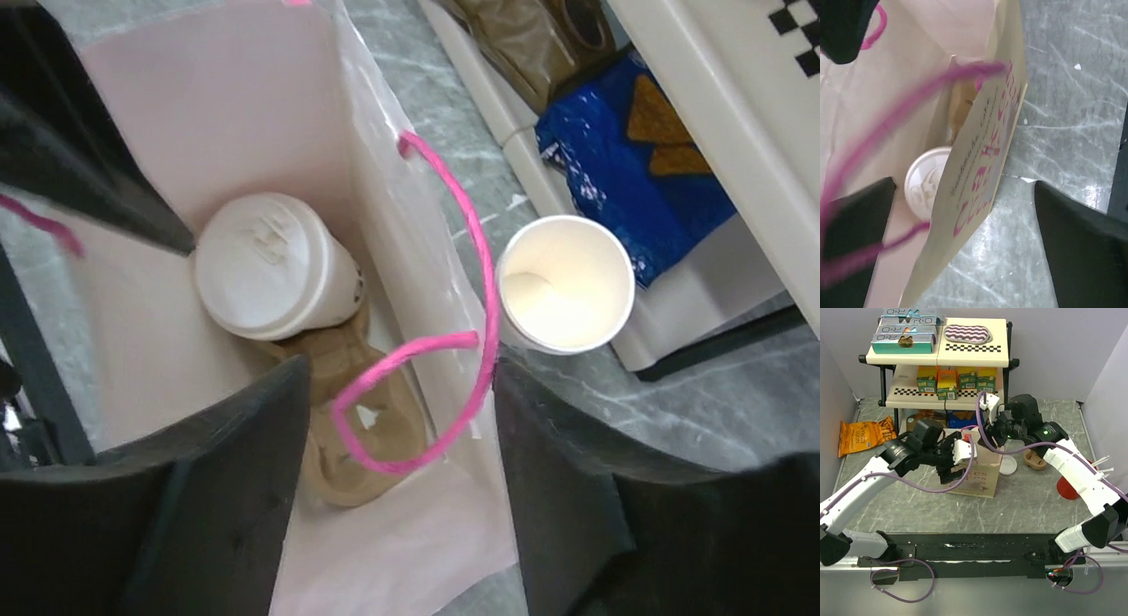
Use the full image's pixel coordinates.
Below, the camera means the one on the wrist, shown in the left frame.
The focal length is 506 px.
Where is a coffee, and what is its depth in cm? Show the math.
Position in the image: (271, 267)
Opposite edges: (257, 194), (294, 336)
Size in the image = sqrt((294 - 257)^2 + (336 - 194)^2) = 147 px
Physical size: about 8.4 cm
Distance from the camera = focal length * physical size / size in the image = 506 * 8.4 / 147 = 28.9 cm
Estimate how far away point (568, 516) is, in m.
0.07
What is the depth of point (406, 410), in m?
0.40
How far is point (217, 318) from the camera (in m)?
0.29
